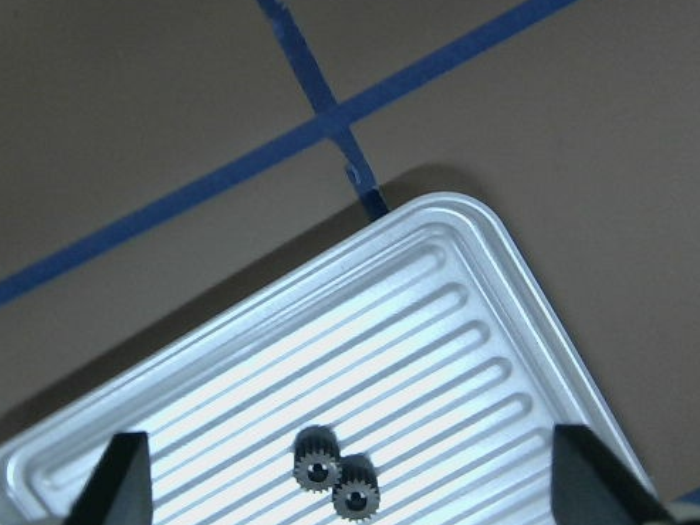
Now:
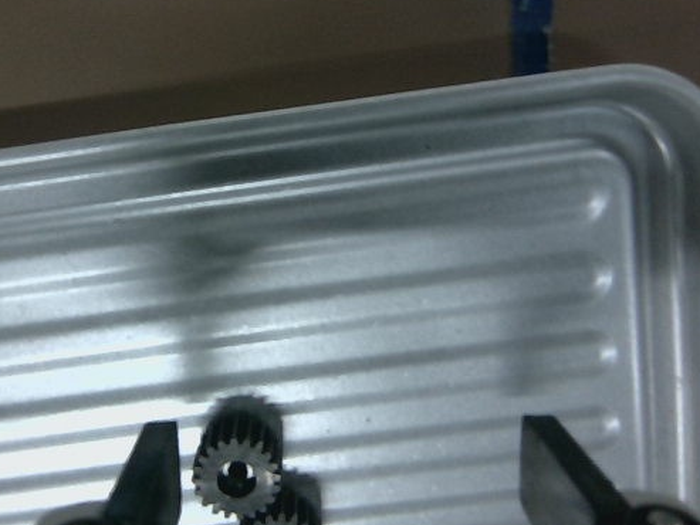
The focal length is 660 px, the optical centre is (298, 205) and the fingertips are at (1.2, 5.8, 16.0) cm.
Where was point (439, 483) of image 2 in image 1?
[429, 430]
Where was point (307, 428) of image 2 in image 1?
[346, 430]
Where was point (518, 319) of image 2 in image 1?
[430, 332]
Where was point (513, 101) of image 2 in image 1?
[374, 231]
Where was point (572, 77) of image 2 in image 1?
[402, 209]
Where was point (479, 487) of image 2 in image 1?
[452, 423]
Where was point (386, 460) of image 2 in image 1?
[395, 430]
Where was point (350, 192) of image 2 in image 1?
[313, 306]
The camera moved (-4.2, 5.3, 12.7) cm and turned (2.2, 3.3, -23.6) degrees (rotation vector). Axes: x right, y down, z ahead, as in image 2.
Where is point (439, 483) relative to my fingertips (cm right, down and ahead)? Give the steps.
Match in image 1: (429, 430)
Lens distortion: small
With the camera's turn undone = (429, 430) rotated by (-2.2, -3.3, 23.6) degrees = (286, 483)
Shift in x = 286 - 439 = -153 px
Pixels from centre = 286 - 298 = -12 px
Depth = (focal length × move right - pixels from centre × move ahead) / shift = (660 × (-4.2) - (-12) × 12.7) / (-153) = (-2772 - (-152.4)) / (-153) = -2619.6 / (-153) = 17.1 cm
Right of the camera = (x - centre x) × depth / focal length = (439 - 298) × 17.1 / 660 = 3.7 cm
Down from the camera = (y - centre y) × depth / focal length = (483 - 205) × 17.1 / 660 = 7.2 cm
From the fingertips = (right, down, depth) - fingertips = (3.7, 7.2, 17.1) - (1.2, 5.8, 16.0) = (2.5, 1.4, 1.1) cm
Between the fingers? maybe
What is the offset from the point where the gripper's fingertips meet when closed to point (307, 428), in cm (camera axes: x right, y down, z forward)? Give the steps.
Match in image 1: (346, 430)
Lens distortion: small
With the camera's turn undone = (346, 430) rotated by (-2.2, -3.3, 23.6) degrees = (209, 451)
Shift in x = 209 - 307 = -98 px
Pixels from centre = 209 - 298 = -89 px
Depth = (focal length × move right - pixels from centre × move ahead) / shift = (660 × (-4.2) - (-89) × 12.7) / (-98) = (-2772 - (-1130.3)) / (-98) = -1641.7 / (-98) = 16.8 cm
Right of the camera = (x - centre x) × depth / focal length = (307 - 298) × 16.8 / 660 = 0.2 cm
Down from the camera = (y - centre y) × depth / focal length = (428 - 205) × 16.8 / 660 = 5.7 cm
From the fingertips = (right, down, depth) - fingertips = (0.2, 5.7, 16.8) - (1.2, 5.8, 16.0) = (-1.0, -0.1, 0.8) cm
Between the fingers? maybe
